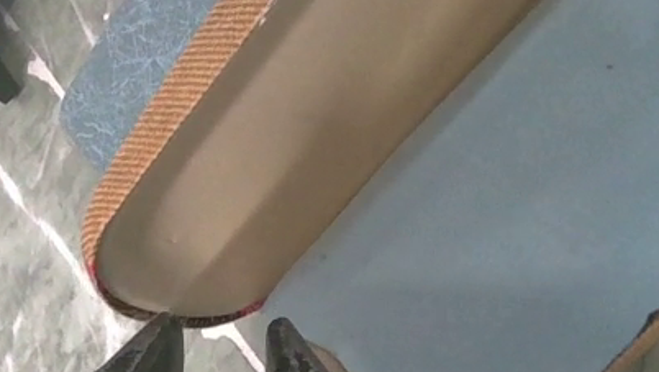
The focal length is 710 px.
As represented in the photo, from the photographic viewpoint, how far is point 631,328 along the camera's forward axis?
136 mm

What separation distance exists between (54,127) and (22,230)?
3.9 cm

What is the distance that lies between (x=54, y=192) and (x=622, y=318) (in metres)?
0.181

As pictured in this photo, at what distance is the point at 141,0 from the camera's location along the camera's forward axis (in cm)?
18.5

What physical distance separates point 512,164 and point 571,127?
1.4 cm

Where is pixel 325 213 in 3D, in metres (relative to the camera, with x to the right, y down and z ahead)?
(-0.001, 0.006, 0.161)

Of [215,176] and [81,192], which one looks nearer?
[215,176]

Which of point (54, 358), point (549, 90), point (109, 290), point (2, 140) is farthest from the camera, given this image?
point (2, 140)

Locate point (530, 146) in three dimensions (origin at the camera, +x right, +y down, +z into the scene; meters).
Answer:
(0.041, -0.008, 0.154)

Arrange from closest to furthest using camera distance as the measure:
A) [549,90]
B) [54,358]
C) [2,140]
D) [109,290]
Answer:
[109,290], [549,90], [54,358], [2,140]

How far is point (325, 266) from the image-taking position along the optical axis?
6.51 inches

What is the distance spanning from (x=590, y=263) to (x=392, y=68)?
0.055 meters

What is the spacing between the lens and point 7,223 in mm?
246

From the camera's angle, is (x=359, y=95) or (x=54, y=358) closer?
(x=359, y=95)

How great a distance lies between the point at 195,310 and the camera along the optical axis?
152mm

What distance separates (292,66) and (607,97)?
0.065m

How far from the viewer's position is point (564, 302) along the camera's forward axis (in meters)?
0.146

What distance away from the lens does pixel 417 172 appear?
0.160 m

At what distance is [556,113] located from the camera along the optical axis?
6.02 inches

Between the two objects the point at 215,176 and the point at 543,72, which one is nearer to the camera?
the point at 215,176

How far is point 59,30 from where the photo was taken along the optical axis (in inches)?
9.87

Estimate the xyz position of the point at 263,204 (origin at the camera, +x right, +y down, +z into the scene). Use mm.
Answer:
(-14, 4, 146)

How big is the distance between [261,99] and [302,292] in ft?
0.181
